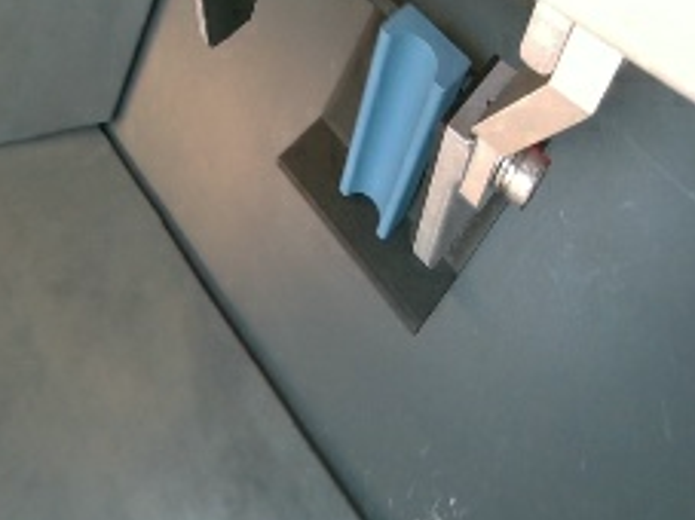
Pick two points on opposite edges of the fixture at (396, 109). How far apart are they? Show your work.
True size ≈ 9.9 cm
Edges: (358, 194), (435, 27)
Size in pixels = √((435 − 358)² + (194 − 27)²) = 184 px
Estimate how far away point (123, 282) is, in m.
0.396
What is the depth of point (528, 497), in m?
0.286
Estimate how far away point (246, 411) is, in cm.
36.1
